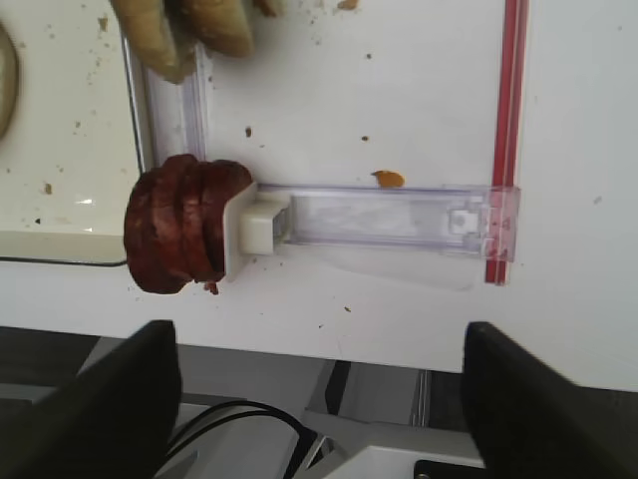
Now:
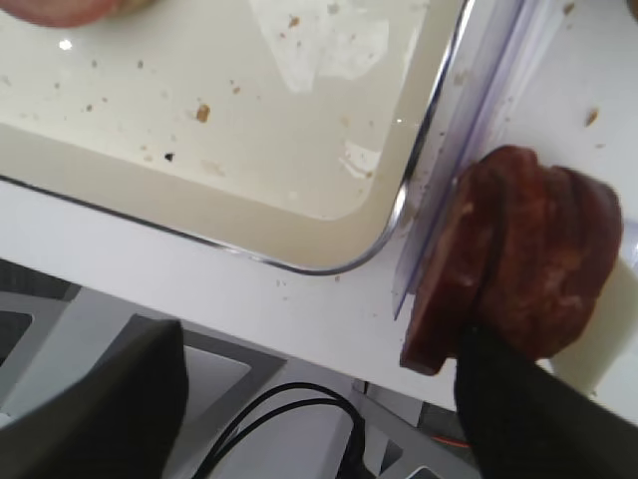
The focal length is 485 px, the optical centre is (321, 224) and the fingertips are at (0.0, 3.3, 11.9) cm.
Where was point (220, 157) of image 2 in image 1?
[65, 213]
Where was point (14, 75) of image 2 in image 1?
out of view
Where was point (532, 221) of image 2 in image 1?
[166, 185]
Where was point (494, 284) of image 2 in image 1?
[152, 221]
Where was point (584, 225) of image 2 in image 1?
[204, 182]
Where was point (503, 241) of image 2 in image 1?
[152, 199]
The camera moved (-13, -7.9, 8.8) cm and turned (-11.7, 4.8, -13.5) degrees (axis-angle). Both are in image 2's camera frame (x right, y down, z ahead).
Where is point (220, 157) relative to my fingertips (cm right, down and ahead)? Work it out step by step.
Match in image 1: (65, 213)
Lens distortion: small
Corrected for the turn = (65, 213) rotated by (11.7, -4.8, 13.5) degrees = (22, 39)
Shift in x = 22 - 220 = -198 px
Pixels from centre = 22 - 321 = -299 px
Depth = (focal length · move right - pixels from centre · move ahead) / shift = (485 · (-13) - (-299) · 8.8) / (-198) = (-6305 - (-2631.2)) / (-198) = -3673.8 / (-198) = 18.6 cm
Right of the camera = (x - centre x) · depth / focal length = (220 - 321) · 18.6 / 485 = -3.9 cm
Down from the camera = (y - centre y) · depth / focal length = (157 - 224) · 18.6 / 485 = -2.6 cm
Offset = (right, down, depth) - fingertips = (-3.9, -2.6, 18.6) - (0.0, 3.3, 11.9) = (-3.9, -5.9, 6.7) cm
Between the fingers? no
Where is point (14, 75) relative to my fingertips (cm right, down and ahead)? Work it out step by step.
Match in image 1: out of view, so can't triangulate
Depth by eye ≈ 19.0 cm
Right of the camera = (x - centre x) · depth / focal length = (14 - 321) · 19.0 / 485 = -12.0 cm
Down from the camera = (y - centre y) · depth / focal length = (75 - 224) · 19.0 / 485 = -5.8 cm
Offset = (right, down, depth) - fingertips = (-12.0, -5.8, 19.0) - (0.0, 3.3, 11.9) = (-12.0, -9.1, 7.1) cm
Between the fingers? no
